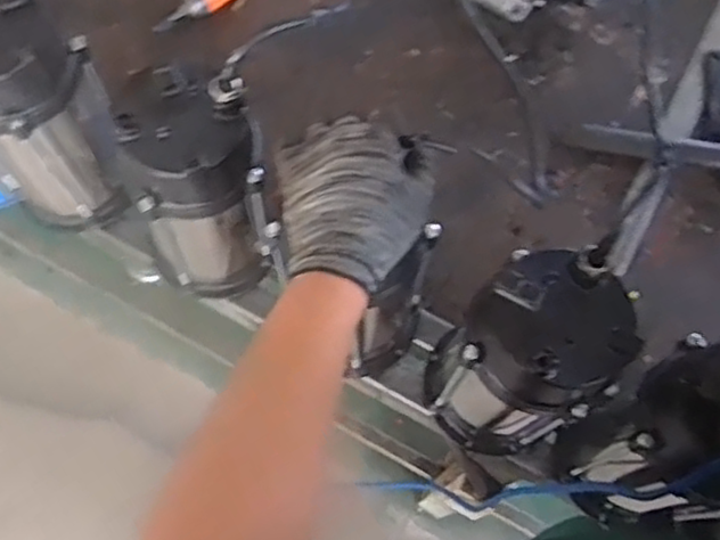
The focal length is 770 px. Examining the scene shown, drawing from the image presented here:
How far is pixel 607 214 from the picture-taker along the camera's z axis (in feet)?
2.92

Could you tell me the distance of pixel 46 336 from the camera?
62.67 inches

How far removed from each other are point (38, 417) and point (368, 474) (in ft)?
2.26

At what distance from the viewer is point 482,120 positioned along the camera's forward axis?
96.6 cm

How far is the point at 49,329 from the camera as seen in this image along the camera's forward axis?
5.238 feet

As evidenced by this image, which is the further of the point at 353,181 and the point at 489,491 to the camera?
the point at 489,491

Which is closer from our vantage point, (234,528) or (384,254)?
(234,528)

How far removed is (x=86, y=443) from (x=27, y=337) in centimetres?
25.5

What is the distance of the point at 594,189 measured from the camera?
905 mm

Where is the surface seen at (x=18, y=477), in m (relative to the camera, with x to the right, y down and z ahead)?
(-0.676, 0.413, 1.488)

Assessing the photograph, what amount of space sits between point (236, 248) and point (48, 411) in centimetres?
93.8

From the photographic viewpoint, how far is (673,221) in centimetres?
89.7

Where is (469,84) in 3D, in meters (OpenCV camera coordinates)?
(0.136, -0.229, 0.972)

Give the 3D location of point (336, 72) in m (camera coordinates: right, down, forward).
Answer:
(-0.029, -0.244, 0.966)

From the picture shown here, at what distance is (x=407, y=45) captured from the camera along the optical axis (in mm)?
971

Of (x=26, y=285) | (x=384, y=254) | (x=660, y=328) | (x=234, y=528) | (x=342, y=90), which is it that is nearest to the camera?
(x=234, y=528)

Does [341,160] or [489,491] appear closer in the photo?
[341,160]

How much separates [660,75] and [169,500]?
82.7 cm

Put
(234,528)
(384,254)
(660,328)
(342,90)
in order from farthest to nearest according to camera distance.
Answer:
(342,90) > (660,328) > (384,254) > (234,528)

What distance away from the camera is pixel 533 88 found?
952mm

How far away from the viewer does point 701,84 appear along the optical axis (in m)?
0.97

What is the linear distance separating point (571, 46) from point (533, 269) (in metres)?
0.53

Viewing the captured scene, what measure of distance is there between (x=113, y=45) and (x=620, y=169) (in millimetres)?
620
